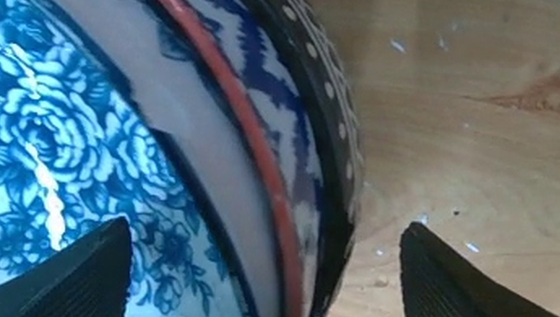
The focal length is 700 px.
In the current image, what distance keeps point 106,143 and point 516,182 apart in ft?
0.317

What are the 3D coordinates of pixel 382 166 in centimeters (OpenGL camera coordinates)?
(2.7, -0.2, -18.1)

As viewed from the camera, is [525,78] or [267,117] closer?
[267,117]

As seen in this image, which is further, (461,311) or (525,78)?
(525,78)

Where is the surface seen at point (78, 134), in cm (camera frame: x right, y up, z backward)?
(-4.3, 0.5, -15.1)

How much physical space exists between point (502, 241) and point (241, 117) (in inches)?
4.28

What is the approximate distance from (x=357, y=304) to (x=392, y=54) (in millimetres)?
72

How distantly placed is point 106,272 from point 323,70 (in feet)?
0.183

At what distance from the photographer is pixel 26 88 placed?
0.488 ft

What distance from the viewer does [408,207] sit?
18.2 cm

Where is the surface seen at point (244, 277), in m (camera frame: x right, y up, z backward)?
(-0.004, -0.014, -0.083)

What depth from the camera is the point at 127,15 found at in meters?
0.081

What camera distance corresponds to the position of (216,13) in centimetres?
9.5

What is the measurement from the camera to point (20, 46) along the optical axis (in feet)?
0.464

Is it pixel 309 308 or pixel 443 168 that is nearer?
pixel 309 308

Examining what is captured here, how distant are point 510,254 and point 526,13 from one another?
0.197 ft

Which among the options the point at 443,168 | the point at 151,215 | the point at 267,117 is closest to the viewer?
the point at 267,117

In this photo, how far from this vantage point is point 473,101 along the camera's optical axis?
0.166 meters

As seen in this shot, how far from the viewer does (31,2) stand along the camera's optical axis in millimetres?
75

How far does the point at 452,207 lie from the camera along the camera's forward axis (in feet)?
0.581

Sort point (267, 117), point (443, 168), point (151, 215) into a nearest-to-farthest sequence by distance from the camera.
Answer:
point (267, 117), point (151, 215), point (443, 168)

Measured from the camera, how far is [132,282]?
157 mm
